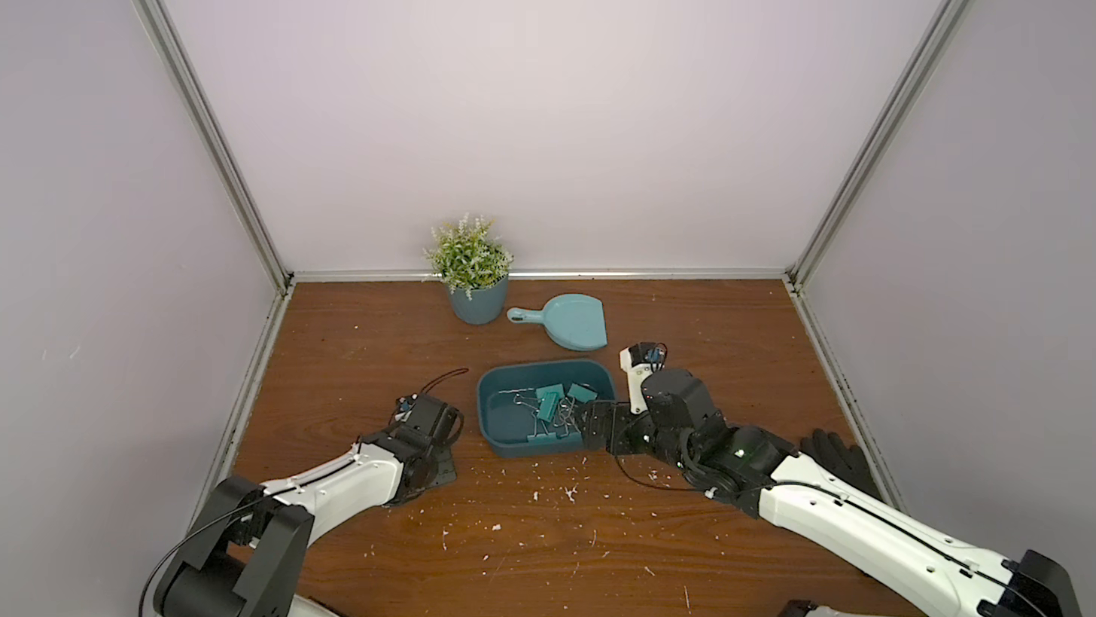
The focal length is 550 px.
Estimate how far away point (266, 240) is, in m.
1.17
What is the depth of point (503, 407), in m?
1.03
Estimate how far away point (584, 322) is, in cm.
114.7
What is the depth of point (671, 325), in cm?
115.1
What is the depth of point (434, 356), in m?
1.09
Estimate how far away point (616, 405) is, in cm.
69.9
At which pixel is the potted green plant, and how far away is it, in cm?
(467, 255), 102.9 cm
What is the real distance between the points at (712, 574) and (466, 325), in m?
0.63
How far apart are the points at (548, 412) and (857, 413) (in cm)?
61.2
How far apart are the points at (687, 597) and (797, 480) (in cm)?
38.0
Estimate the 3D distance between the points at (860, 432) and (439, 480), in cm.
79.4
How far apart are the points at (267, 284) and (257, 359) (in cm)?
18.9
